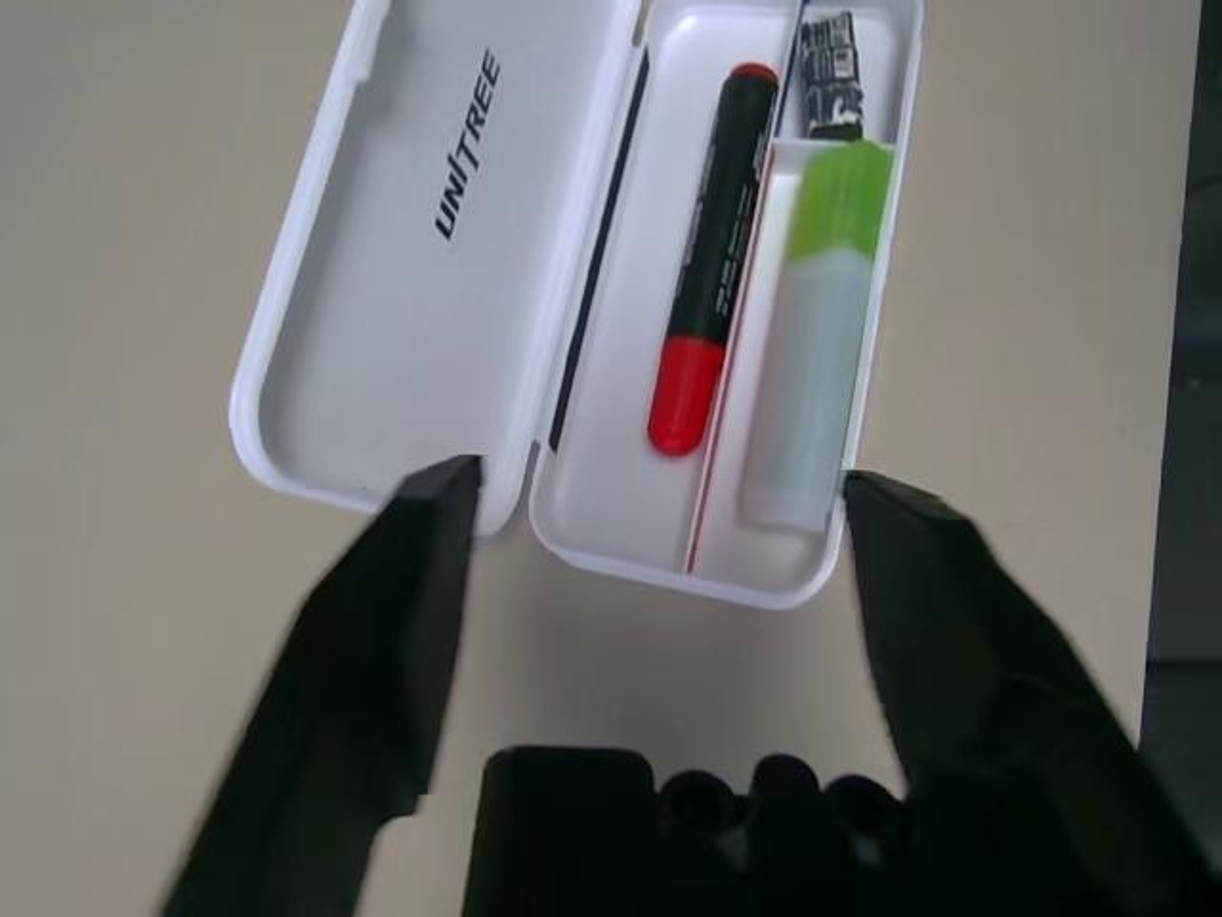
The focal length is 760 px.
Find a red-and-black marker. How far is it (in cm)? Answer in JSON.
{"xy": [718, 237], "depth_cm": 21.9}
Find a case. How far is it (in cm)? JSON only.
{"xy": [468, 291], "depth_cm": 20.1}
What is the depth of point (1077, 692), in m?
0.070
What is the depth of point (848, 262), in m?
0.206
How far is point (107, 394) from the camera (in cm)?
27.8
